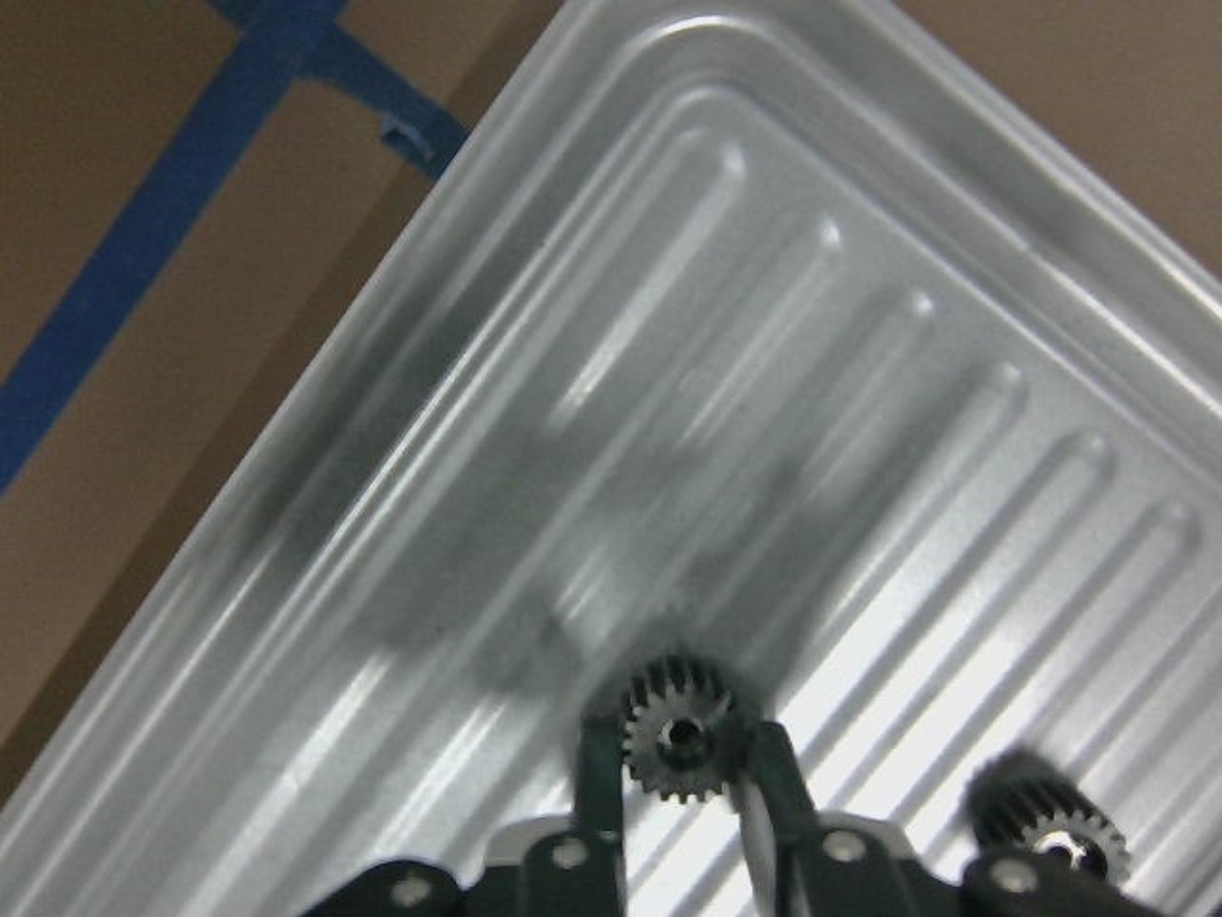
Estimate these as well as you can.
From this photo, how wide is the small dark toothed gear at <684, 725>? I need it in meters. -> ~0.020m
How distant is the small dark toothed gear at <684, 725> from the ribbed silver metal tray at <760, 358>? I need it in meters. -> ~0.063m
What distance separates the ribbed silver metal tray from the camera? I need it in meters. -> ~0.147m
